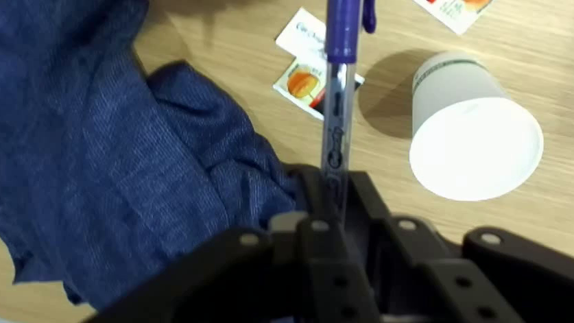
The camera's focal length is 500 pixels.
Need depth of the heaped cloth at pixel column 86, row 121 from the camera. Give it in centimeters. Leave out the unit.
47.3
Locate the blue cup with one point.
not in view
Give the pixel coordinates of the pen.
column 343, row 39
